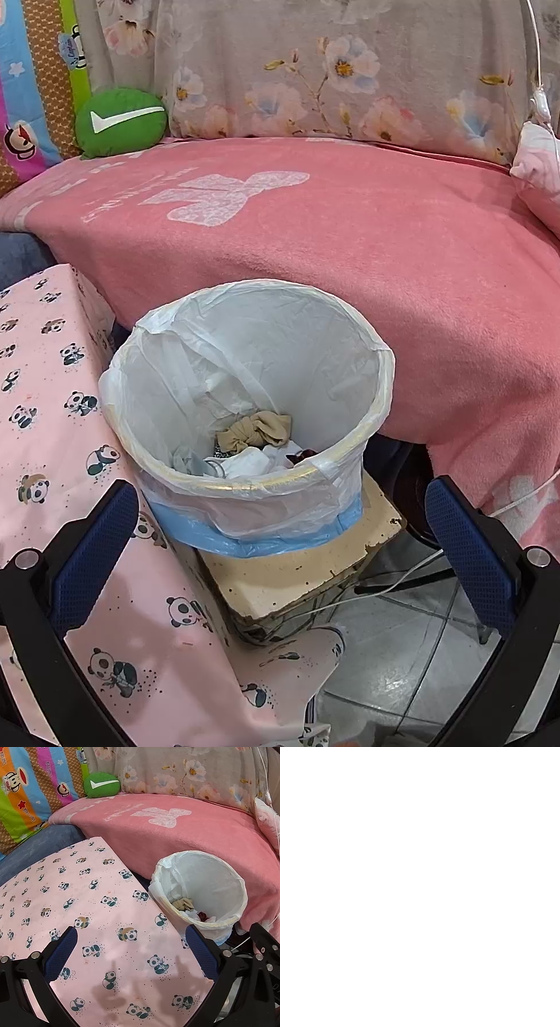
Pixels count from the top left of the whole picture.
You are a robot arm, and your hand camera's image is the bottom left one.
### Can you tell if the pink blanket at 193,837 is closer to the camera than the panda-print cloth at 68,897?
no

### Compute the depth of the trash bin at 236,885 in camera coordinates. A rough figure will do. Use a full sentence.
From the viewpoint of this photo, the trash bin at 236,885 is 293 mm away.

### In the actual world, the trash bin at 236,885 is how far from the spot at 226,844? A rough figure will do. Use a full sentence.
From the trash bin at 236,885 to the spot at 226,844 it is 149 mm.

### Could you figure out which of the spot at 101,834 and the spot at 85,899 is farther away? Use a full sentence.
Depth comparison of the spot at 101,834 and the spot at 85,899: the farther is the spot at 101,834.

### Determine the distance from the panda-print cloth at 68,897 to the spot at 111,807. A rough figure will do. Use a full sentence.
The distance of the panda-print cloth at 68,897 from the spot at 111,807 is about 622 mm.

### Of the spot at 94,904 and the spot at 148,978, which one is farther from the camera? Use a full sentence.
Looking at the spot at 148,978 and the spot at 94,904, the one further back is the spot at 94,904.

### Which is the more faraway one, the spot at 226,844 or the spot at 111,807? Use a full sentence.
Of the pair the spot at 226,844 and the spot at 111,807, the one farther out is the spot at 111,807.

### Where along the depth axis is the spot at 160,975, counting from the camera? A rough figure will do. Use a full sentence.
The spot at 160,975 sits 176 mm from the camera.

